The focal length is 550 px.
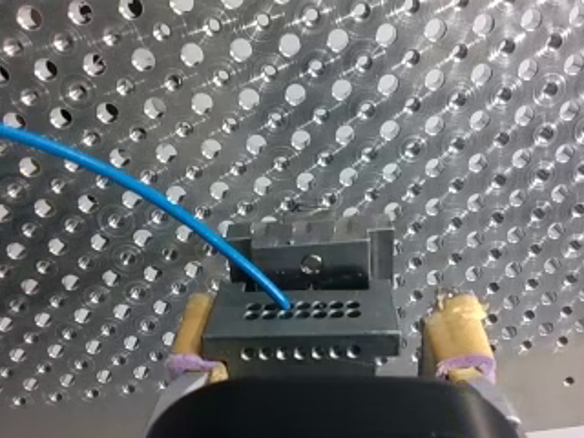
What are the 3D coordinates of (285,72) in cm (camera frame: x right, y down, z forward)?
(-0.3, -6.2, 23.5)

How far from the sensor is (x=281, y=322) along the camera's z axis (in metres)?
0.13

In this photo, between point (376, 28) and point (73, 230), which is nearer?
point (376, 28)

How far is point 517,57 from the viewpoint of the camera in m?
0.23

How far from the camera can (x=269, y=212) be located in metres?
0.26

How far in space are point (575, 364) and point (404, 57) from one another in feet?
0.67

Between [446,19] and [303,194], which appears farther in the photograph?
[303,194]

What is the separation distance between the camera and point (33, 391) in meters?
0.31

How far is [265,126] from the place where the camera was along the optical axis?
245 mm

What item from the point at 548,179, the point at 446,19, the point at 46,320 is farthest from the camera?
the point at 46,320

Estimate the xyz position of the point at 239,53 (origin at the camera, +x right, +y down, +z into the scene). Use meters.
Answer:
(-0.021, -0.068, 0.231)

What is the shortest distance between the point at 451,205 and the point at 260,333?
0.16 m

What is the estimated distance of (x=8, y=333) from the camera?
29.1 centimetres

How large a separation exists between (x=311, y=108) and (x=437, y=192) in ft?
0.24

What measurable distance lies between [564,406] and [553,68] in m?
0.20

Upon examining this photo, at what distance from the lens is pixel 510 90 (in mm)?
239

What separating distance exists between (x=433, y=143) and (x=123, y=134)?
138 millimetres

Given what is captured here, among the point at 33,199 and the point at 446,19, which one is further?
the point at 33,199

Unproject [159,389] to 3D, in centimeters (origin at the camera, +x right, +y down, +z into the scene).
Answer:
(-7.3, 9.5, 30.9)

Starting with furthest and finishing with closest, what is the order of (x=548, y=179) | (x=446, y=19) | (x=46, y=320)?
(x=46, y=320), (x=548, y=179), (x=446, y=19)

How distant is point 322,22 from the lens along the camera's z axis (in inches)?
8.91

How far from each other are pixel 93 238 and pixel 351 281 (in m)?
0.17

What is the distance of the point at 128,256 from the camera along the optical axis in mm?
273
